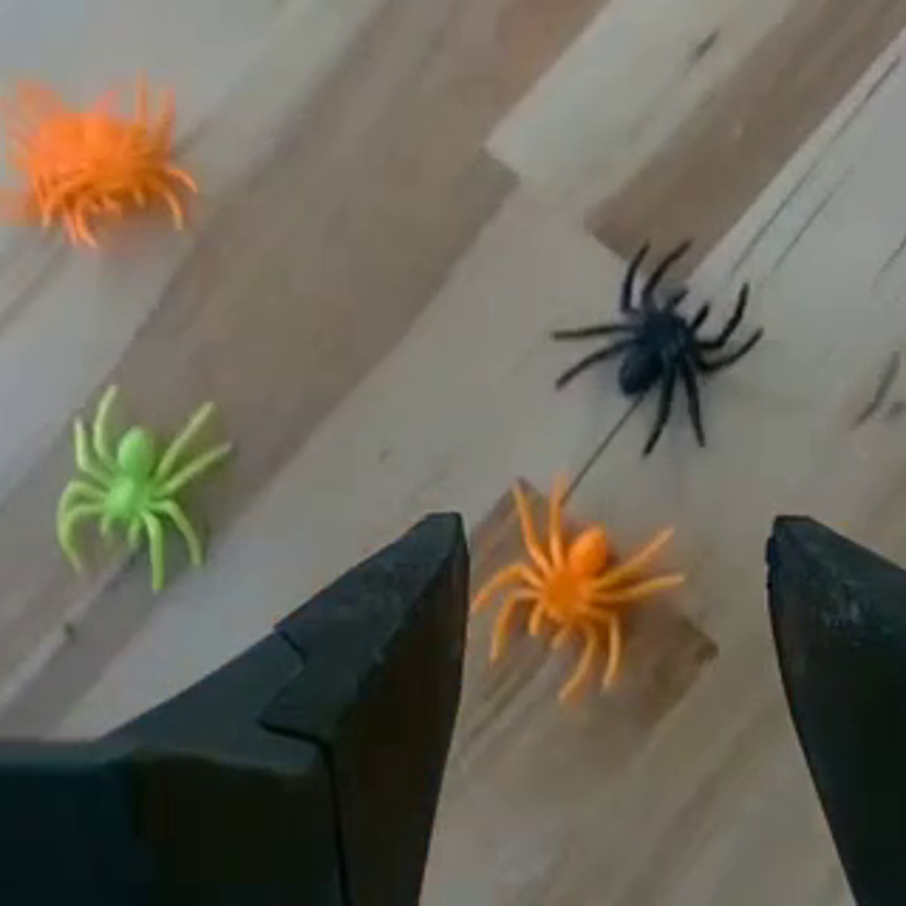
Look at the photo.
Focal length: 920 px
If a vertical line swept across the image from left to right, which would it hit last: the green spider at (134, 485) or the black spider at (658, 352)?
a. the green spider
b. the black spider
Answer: b. the black spider
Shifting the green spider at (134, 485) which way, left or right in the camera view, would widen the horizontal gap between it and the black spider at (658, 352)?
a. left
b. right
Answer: a. left
